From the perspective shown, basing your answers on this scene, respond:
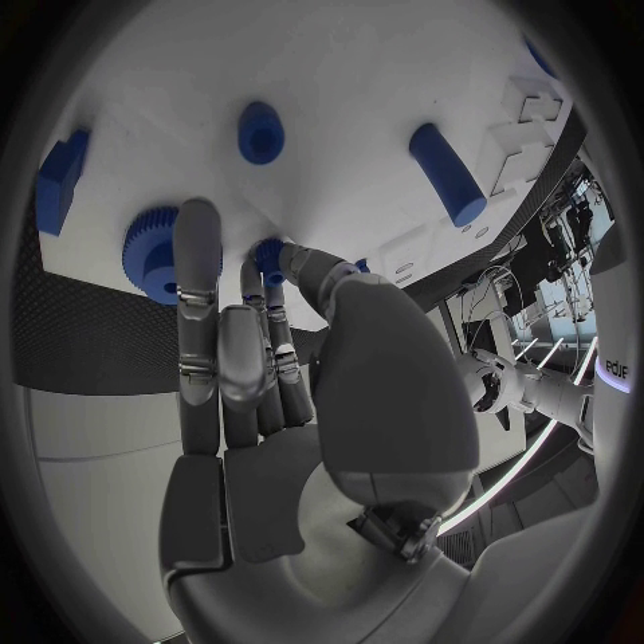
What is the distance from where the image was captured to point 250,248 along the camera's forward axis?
0.377 ft

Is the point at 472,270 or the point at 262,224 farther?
the point at 472,270

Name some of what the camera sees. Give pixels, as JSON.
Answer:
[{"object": "blue gear", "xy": [150, 252]}]

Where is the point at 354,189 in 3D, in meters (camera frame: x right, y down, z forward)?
(0.022, -0.062, 0.095)

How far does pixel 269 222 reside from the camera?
0.329 feet

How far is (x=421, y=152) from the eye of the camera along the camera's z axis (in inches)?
2.30

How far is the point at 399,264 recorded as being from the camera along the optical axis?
0.665 ft

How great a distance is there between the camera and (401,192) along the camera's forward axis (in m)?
0.105

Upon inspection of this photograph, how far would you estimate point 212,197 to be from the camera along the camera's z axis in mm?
72

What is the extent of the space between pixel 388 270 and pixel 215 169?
0.638ft

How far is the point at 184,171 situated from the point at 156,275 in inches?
1.75

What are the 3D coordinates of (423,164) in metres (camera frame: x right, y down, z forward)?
(0.047, -0.056, 0.061)

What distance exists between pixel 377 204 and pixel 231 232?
96 mm

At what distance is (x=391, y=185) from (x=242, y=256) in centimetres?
10.7

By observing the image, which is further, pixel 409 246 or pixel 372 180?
pixel 409 246

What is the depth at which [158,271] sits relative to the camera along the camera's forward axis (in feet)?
0.228

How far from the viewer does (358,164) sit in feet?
0.257

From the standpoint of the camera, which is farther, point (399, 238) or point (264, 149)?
point (399, 238)
